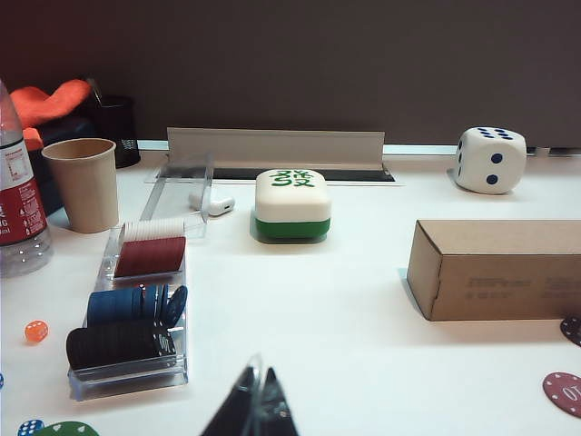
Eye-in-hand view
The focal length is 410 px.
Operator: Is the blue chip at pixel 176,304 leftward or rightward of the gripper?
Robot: Left.
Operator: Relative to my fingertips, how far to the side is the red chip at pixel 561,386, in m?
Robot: Right 0.199 m.
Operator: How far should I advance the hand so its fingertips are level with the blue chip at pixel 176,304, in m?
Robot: 0.180 m.
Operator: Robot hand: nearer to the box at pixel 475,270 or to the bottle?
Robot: The box.
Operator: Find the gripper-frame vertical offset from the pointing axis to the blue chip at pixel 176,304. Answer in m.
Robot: Down 0.131 m.
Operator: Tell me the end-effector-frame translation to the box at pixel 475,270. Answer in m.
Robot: Right 0.153 m, down 0.122 m, forward 0.214 m.
